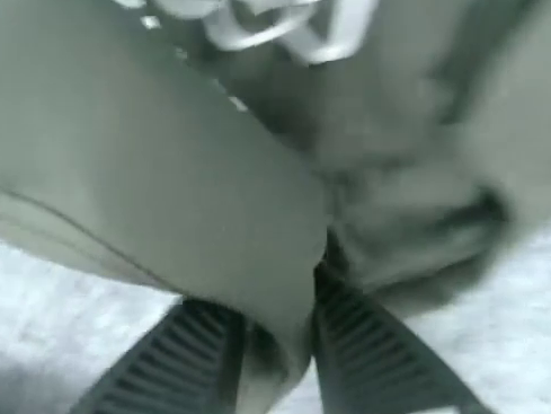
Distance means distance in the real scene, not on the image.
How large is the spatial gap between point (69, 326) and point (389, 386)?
6.34 inches

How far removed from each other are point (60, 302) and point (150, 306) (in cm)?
3.5

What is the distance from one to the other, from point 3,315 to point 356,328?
16.4cm

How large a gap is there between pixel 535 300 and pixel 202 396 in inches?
6.18

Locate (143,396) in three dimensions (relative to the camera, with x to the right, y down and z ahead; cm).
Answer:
(-2.2, 3.1, 8.7)

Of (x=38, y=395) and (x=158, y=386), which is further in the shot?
(x=38, y=395)

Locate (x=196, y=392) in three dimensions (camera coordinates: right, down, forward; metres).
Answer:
(-0.013, 0.031, 0.089)

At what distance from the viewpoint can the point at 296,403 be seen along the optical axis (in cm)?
22.4

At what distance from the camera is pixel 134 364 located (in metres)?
0.094

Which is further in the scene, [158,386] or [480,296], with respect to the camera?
[480,296]

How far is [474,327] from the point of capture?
20.3 centimetres

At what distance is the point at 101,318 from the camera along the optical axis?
209 mm

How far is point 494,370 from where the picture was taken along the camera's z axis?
0.693 feet

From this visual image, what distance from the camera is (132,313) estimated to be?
207mm

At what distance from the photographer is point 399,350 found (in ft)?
0.311

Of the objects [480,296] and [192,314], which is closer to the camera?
[192,314]

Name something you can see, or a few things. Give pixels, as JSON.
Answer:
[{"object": "dark olive shirt", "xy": [151, 165]}]

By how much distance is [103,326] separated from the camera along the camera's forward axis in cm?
21.0
